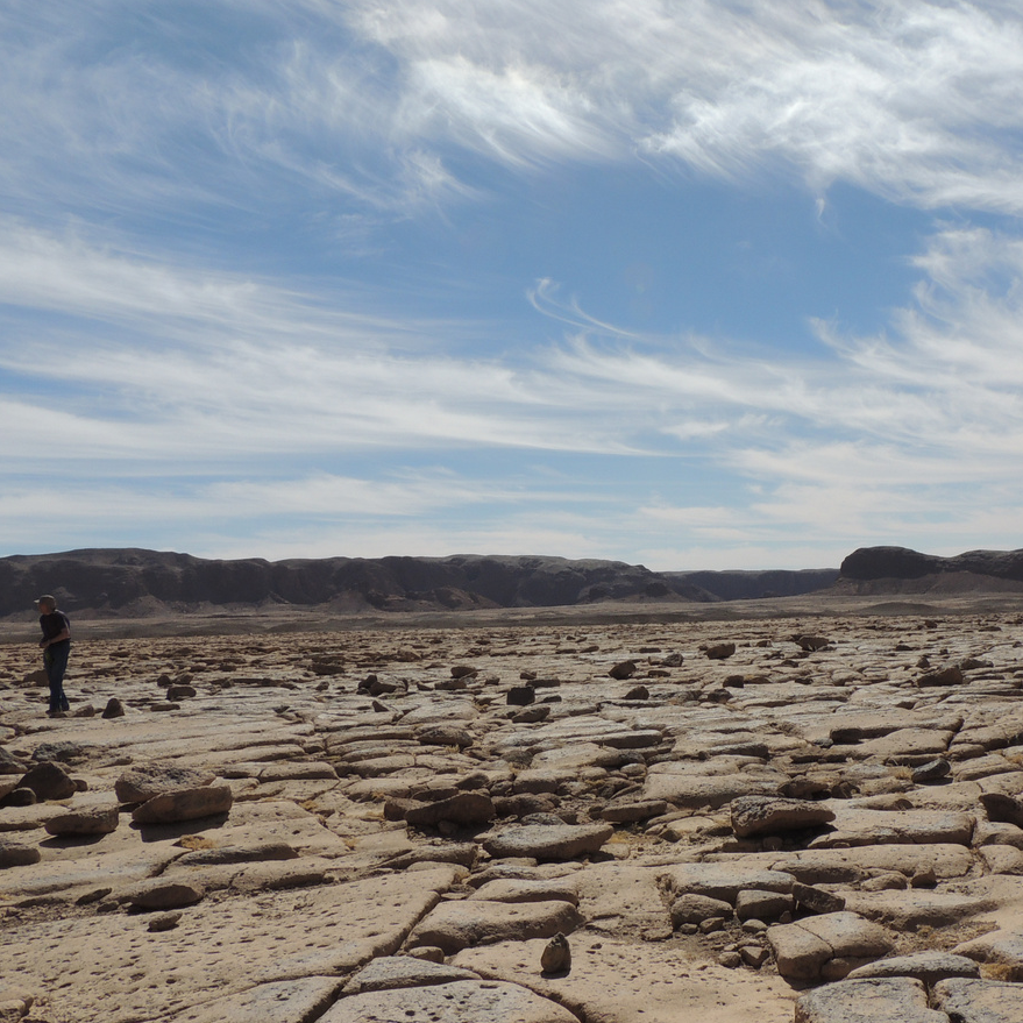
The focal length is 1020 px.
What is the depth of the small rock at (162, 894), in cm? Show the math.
Edge pixels: (130, 899), (204, 893)
Real size ≈ 34.7 cm
Apparent size = √((204 - 130)² + (899 - 893)²) = 74 px
Depth = focal length · real size / apparent size = 1020 · 34.7 / 74 = 478.3 cm
